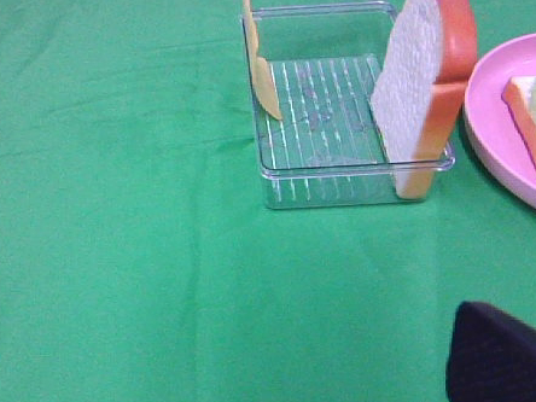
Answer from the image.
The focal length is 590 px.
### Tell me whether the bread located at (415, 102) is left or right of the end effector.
right

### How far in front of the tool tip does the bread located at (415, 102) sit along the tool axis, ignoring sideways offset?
28.9 cm

